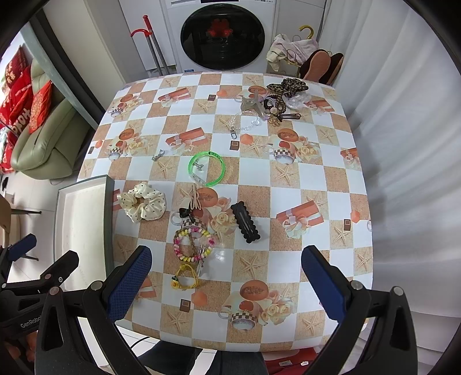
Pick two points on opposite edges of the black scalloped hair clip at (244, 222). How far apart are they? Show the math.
Actual span ~ 7.9 cm
Edges: (235, 203), (254, 241)
Apparent span = sqrt((254 - 235)**2 + (241 - 203)**2) = 42 px
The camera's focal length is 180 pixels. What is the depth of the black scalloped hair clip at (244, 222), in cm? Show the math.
Depth = focal length * actual span / apparent span = 180 * 7.9 / 42 = 33.9 cm
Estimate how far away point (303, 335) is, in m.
0.252
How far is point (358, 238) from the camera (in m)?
0.310
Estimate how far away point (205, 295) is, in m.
0.295
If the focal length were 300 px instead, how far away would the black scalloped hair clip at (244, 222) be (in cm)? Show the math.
Depth = focal length * actual span / apparent span = 300 * 7.9 / 42 = 56.4 cm
